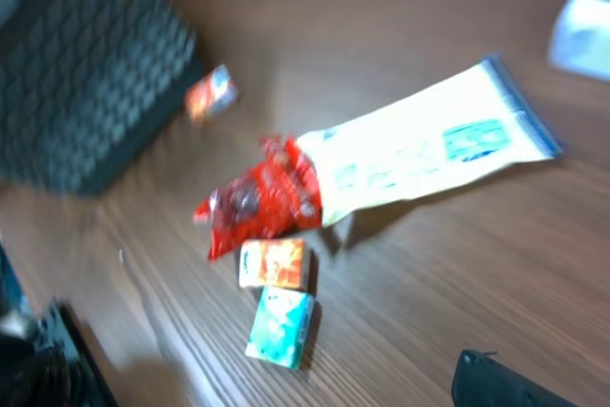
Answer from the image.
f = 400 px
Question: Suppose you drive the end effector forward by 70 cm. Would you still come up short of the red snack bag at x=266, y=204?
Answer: No.

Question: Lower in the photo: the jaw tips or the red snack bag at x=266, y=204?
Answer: The jaw tips.

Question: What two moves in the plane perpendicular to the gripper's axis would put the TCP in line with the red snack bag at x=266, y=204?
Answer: Right 0.4 cm; down 9.9 cm.

